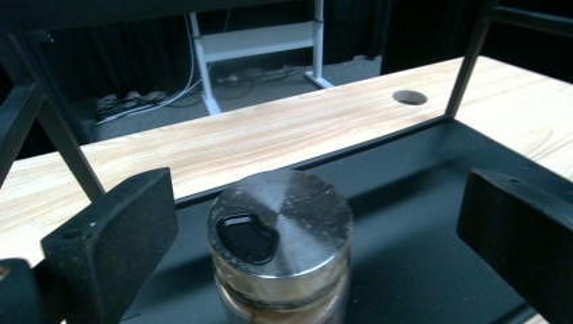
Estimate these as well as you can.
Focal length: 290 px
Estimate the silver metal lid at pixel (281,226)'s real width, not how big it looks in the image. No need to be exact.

Approximately 4 centimetres.

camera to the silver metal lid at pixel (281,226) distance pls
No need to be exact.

9 centimetres from the camera.

